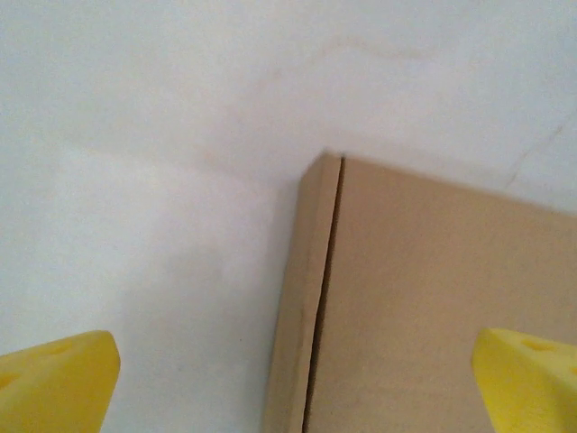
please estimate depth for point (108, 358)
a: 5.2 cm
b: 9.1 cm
b

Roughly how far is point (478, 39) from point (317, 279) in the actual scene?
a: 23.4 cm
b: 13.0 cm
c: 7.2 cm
a

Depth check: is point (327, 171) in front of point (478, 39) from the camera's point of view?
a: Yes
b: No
a

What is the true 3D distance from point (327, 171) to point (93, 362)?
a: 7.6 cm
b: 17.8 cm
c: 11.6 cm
c

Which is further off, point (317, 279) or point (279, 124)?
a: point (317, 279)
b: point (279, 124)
b

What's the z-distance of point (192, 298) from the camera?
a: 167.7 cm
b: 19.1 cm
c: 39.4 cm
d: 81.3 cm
b

